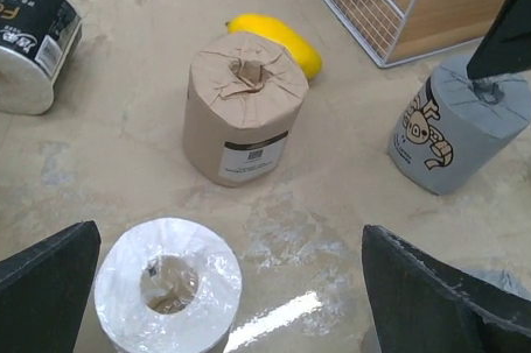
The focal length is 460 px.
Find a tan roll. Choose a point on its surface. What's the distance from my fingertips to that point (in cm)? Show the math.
Where the fingertips would meet: pixel (228, 236), depth ≈ 14.8 cm
Tan roll: pixel (247, 90), depth ≈ 39.2 cm
Forward = object depth − fingertip depth = 39.2 − 14.8 = 24.4 cm
Right of the fingertips ≈ 0.3 cm
Down from the fingertips ≈ -8.5 cm
Straight-line distance = √(forward² + right² + down²) = √(24.4² + 0.3² + (-8.5)²) = 25.8 cm
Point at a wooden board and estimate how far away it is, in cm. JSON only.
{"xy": [460, 0], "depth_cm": 68.0}
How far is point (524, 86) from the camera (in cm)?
44.7
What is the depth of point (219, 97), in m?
0.386
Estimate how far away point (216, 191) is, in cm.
46.6
